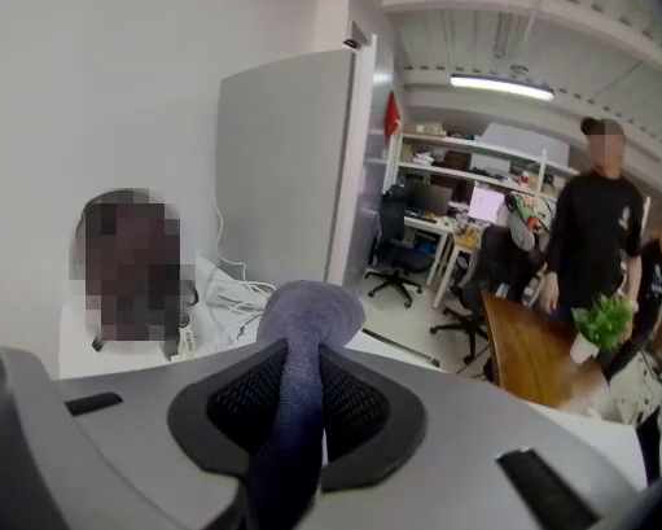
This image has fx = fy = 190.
shallower of the surface at (293, 99) and the surface at (408, 99): surface at (293, 99)
the surface at (320, 213)-the surface at (229, 219) closer to camera: surface at (320, 213)
the surface at (369, 279) camera range (mm): 2420
distance from camera to the surface at (450, 301) (mm): 2114
the surface at (253, 83) distance from viewpoint (mm): 420
the surface at (320, 213) distance from the surface at (293, 99) (mm): 332
the surface at (369, 279) → the surface at (408, 99) length (mm): 2829
